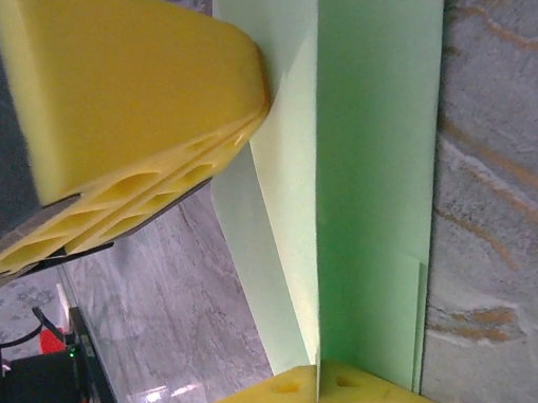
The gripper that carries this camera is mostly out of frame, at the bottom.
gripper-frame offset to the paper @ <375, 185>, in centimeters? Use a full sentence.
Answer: Using the gripper's own axes, the move from the fingertips to the paper @ <375, 185> is 1.1 centimeters to the right, 4.4 centimeters up and 0.9 centimeters forward.
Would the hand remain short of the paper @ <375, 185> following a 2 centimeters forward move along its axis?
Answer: no
